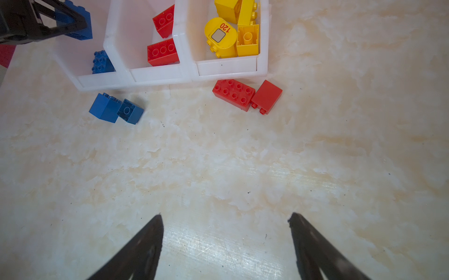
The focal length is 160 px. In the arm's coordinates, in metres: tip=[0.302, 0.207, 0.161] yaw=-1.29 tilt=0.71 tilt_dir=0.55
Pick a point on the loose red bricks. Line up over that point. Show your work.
Loose red bricks: at (234, 94)
Where the gripper would land: (247, 195)
Gap right in the image: about -0.015 m
Gap up in the image: about 0.144 m
Image right, in the arm's axes = (cos(yaw), sin(yaw)) = (cos(-1.29), sin(-1.29)) = (0.277, -0.961)
Image up, in the arm's axes = (-sin(yaw), cos(yaw)) = (0.961, 0.277)
Move = gap right * image right + gap up * image up = -0.015 * (0.277, -0.961) + 0.144 * (0.961, 0.277) = (0.134, 0.054) m
Goal = tip + move = (0.302, 0.207) + (0.134, 0.054) = (0.436, 0.261) m
Distance to move = sqrt(0.134^2 + 0.054^2) = 0.144 m
Already lined up (within 0.02 m)? 0.144 >= 0.02, so no
